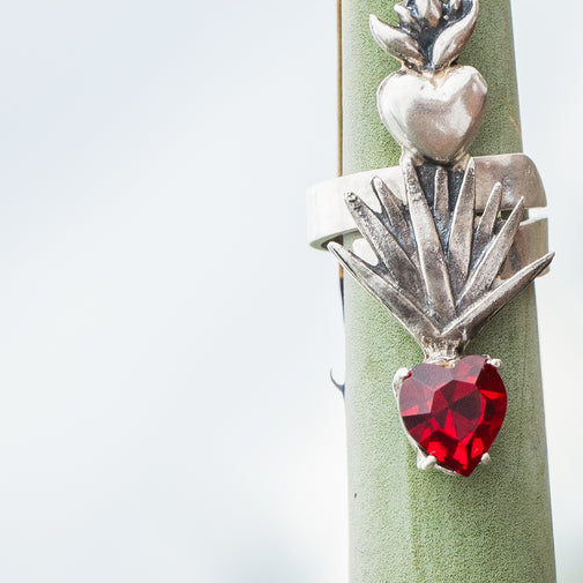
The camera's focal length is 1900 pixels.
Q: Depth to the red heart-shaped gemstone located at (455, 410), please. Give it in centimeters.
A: 16.3 cm from the camera.
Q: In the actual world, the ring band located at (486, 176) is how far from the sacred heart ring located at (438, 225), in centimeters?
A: It comes to 0.6 cm.
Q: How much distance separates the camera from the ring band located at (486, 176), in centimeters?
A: 16.9 cm or so.
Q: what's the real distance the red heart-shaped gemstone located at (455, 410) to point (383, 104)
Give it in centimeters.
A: Approximately 2.8 cm.
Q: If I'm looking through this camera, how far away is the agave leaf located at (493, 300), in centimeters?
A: Roughly 16.6 cm.
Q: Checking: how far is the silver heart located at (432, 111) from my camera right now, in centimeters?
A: About 16.6 cm from the camera.
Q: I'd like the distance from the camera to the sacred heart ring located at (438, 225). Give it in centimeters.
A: 16.7 cm, roughly.
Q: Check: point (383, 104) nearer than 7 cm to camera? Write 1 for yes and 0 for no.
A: 0
